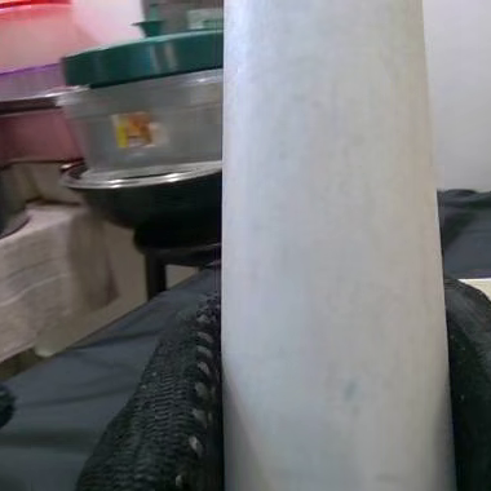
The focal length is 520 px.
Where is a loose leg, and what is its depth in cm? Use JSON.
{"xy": [331, 312], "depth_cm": 6.6}
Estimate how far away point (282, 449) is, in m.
0.066
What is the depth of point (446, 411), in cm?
7.0
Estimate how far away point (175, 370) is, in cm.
7.0
